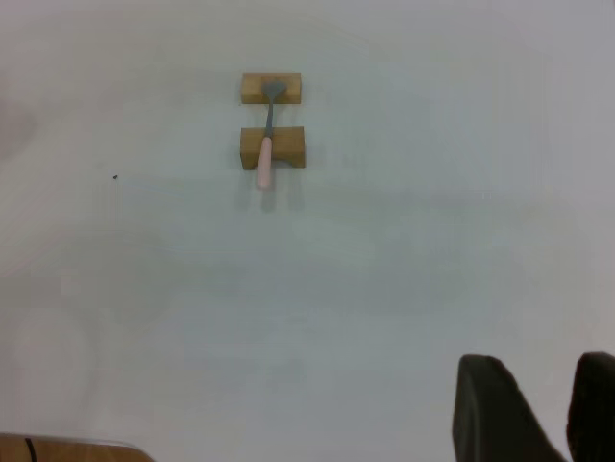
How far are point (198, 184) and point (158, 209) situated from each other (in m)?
0.044

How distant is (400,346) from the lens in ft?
1.563

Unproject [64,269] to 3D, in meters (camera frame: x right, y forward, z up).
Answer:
(-0.207, 0.513, -0.030)

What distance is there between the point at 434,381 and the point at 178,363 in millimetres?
204

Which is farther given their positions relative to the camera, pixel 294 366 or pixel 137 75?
pixel 137 75

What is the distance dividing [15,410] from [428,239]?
365mm

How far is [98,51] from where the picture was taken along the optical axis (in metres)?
0.641

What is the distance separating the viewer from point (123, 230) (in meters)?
0.532

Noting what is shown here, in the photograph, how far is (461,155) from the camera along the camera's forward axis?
1.866 feet

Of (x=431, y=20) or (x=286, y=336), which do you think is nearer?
(x=286, y=336)

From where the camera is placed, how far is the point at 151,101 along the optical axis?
60.6 cm

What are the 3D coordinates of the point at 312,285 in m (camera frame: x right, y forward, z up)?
(0.009, 0.504, -0.043)

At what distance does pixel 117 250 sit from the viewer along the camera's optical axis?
1.712 ft

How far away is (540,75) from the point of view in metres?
0.618

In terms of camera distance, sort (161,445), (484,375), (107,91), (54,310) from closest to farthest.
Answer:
1. (484,375)
2. (161,445)
3. (54,310)
4. (107,91)

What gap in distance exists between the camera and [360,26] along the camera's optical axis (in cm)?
65.7

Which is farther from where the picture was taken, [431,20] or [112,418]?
[431,20]

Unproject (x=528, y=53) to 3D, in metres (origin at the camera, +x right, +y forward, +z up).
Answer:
(0.243, 0.633, 0.196)

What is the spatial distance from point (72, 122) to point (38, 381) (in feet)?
0.862

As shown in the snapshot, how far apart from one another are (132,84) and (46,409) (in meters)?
0.336

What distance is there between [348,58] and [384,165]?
0.474ft

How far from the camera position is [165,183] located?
556mm

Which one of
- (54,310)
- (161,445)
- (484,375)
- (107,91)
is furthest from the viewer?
(107,91)
